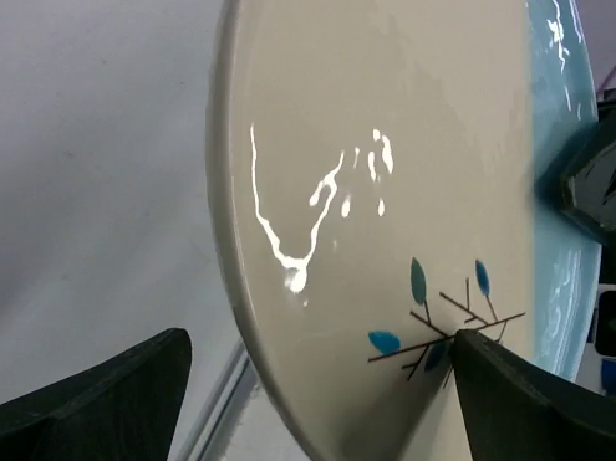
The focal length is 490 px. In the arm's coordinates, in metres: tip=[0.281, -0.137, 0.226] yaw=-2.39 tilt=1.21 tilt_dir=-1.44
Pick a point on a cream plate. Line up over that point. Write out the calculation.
Cream plate: pixel (391, 119)
Where the gripper would land: (318, 340)
Gap right in the image ≈ 0.001 m
Gap up in the image ≈ 0.063 m
Image right, in the arm's axes = (cos(yaw), sin(yaw)) = (cos(-2.39), sin(-2.39)) = (-0.731, -0.683)
Image up, in the arm's axes = (-sin(yaw), cos(yaw)) = (0.683, -0.731)
Move = gap right × image right + gap up × image up = 0.001 × (-0.731, -0.683) + 0.063 × (0.683, -0.731) = (0.042, -0.047) m
New position = tip + move = (0.281, -0.137) + (0.042, -0.047) = (0.323, -0.184) m
Length of the move = √(0.042² + (-0.047)²) = 0.063 m
Lined up before the move (within 0.02 m)? 0.063 ≥ 0.02, so no
